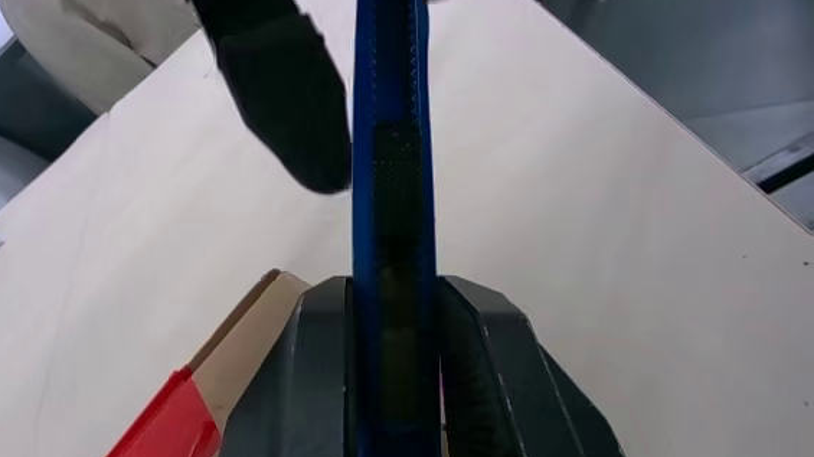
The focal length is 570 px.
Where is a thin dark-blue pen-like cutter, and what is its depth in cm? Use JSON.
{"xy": [391, 202], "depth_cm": 9.5}
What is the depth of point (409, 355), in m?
0.09
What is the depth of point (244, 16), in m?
0.15
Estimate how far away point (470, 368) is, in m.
0.07
